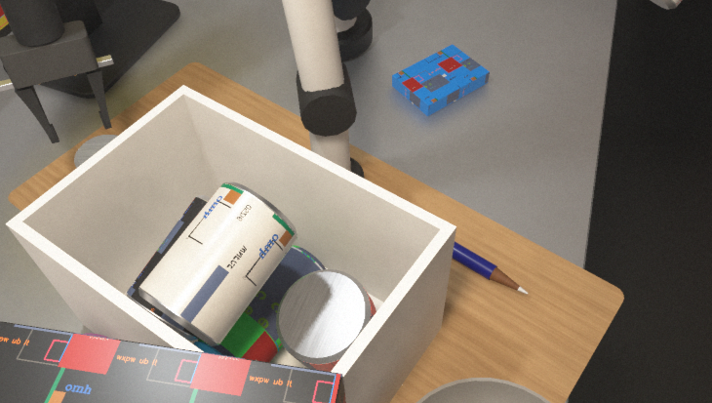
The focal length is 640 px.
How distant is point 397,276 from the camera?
0.60m

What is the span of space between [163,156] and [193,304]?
0.22 metres

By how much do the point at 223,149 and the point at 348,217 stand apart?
15.3cm

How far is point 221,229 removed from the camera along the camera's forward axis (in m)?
0.48

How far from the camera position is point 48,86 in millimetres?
878

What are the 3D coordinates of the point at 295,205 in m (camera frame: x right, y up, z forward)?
(-0.059, -0.004, 0.627)

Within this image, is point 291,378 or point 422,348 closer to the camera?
point 291,378

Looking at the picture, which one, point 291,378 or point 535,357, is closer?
point 291,378

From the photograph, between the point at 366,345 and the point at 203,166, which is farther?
the point at 203,166

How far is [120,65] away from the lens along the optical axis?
89.1cm

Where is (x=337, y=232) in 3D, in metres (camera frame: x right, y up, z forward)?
(-0.017, -0.030, 0.611)

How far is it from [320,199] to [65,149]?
40.1cm

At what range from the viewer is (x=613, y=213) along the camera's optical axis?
5.453 feet

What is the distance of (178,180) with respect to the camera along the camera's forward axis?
2.167ft

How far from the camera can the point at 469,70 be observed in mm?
848

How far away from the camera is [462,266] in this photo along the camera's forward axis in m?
0.68

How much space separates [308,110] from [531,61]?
1.365 ft
